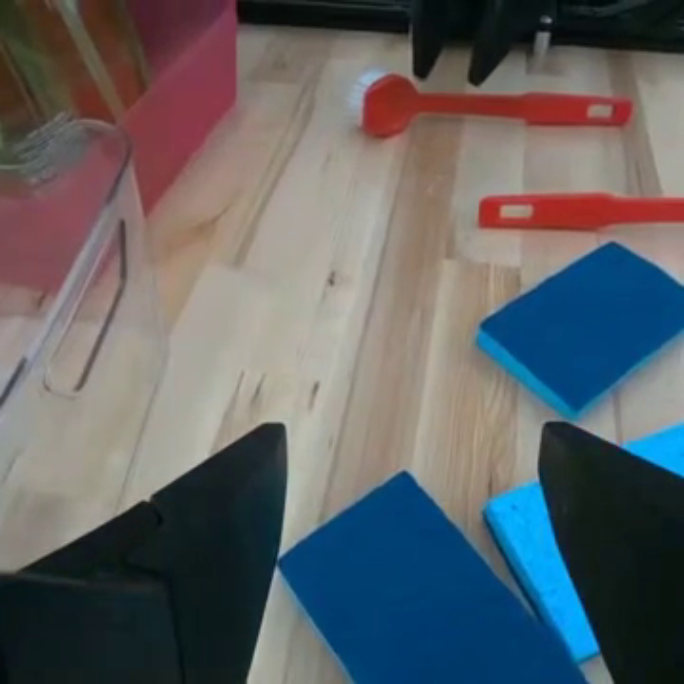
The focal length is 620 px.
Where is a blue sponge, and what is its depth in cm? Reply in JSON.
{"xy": [582, 329], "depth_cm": 29.6}
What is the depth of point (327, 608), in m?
0.21
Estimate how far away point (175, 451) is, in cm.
26.9
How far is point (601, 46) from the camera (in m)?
0.52
